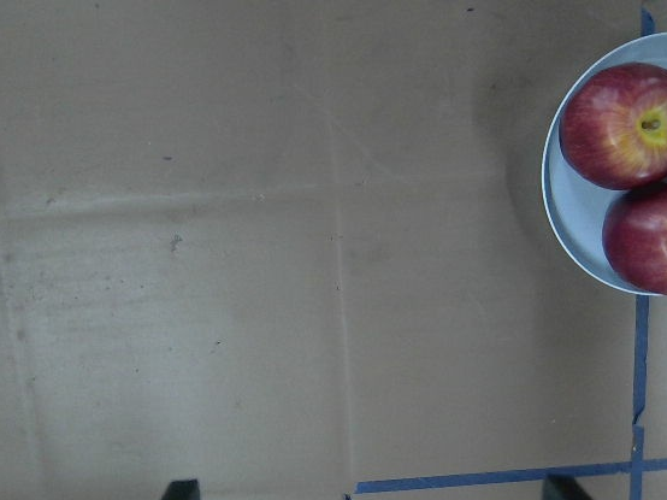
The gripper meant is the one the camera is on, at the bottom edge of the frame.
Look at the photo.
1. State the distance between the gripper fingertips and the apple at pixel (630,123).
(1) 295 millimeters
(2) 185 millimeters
1
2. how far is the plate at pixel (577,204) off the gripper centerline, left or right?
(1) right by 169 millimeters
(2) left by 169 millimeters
1
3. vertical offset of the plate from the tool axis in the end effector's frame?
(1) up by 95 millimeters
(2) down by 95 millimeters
1
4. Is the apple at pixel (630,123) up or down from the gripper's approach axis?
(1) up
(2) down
1
